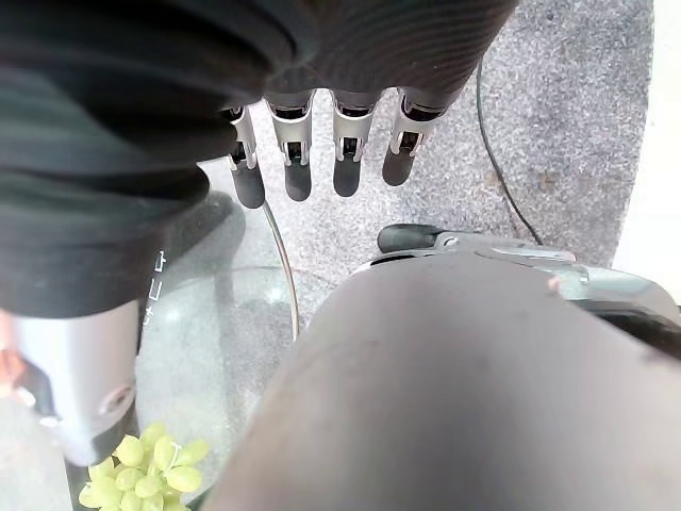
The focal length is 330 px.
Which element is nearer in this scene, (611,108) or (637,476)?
(637,476)

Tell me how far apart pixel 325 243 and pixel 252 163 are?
544mm

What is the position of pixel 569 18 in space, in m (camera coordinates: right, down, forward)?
(0.397, -0.411, 0.537)

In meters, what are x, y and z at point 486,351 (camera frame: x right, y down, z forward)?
(0.053, 0.025, 0.110)

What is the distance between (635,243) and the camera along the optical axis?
0.552 meters

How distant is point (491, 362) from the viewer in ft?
0.346

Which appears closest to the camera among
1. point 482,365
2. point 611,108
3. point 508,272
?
point 482,365

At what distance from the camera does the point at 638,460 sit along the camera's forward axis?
0.074 meters

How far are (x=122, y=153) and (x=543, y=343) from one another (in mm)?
122

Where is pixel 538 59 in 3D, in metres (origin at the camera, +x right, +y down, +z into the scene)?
(0.354, -0.353, 0.553)

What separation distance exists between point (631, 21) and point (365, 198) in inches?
19.44

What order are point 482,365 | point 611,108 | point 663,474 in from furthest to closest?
point 611,108, point 482,365, point 663,474

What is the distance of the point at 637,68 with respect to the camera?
520 millimetres

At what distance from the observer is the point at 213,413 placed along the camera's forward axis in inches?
31.09

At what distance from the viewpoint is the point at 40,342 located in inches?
2.49

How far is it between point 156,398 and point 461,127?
876 mm

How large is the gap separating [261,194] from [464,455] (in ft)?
0.349

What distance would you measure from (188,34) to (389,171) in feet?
0.419

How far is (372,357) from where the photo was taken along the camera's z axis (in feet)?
0.380

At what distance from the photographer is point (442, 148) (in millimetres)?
604

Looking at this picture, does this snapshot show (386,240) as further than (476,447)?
Yes

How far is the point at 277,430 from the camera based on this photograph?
102 mm

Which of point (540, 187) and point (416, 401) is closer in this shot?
point (416, 401)
